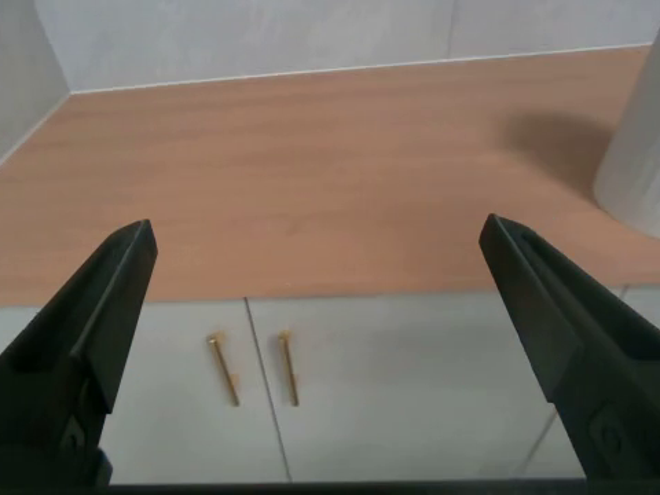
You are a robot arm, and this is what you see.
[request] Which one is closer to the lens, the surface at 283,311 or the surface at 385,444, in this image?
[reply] The surface at 283,311.
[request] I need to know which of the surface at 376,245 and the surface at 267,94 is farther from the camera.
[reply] The surface at 267,94.
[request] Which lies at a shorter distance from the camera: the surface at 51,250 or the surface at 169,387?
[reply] The surface at 51,250.
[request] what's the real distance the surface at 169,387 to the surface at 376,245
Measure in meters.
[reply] 0.352 meters.
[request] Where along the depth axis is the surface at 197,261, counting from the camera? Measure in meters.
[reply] 0.482 meters.
